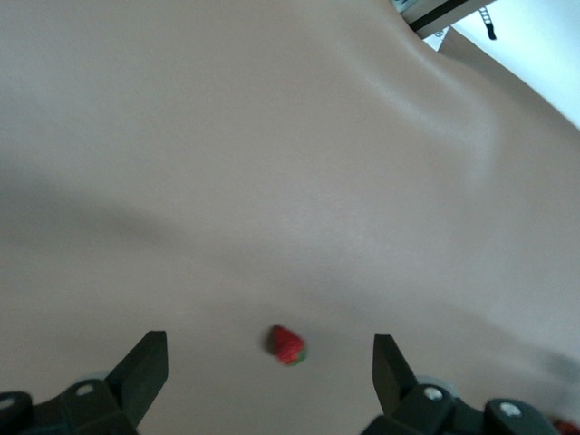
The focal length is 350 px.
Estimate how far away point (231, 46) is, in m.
0.309
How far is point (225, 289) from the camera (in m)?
0.333
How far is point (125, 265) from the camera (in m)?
0.302
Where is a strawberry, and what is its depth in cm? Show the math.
Position in the image: (286, 344)
Edges: (269, 337), (305, 357)
Span in pixels = sqrt((305 - 269)^2 + (357 - 337)^2) = 41 px
Actual span: about 4.2 cm
Depth = focal length * actual span / span in pixels = 350 * 4.2 / 41 = 35.9 cm
